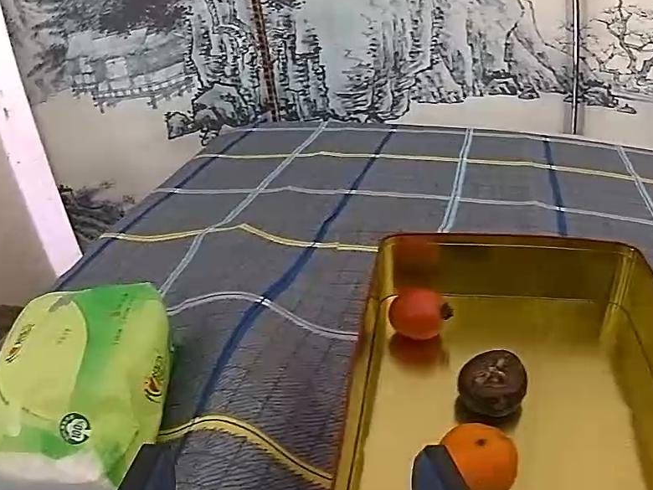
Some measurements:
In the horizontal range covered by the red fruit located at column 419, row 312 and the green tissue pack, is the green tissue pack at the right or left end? left
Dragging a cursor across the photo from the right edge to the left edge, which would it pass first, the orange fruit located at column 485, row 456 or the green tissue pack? the orange fruit
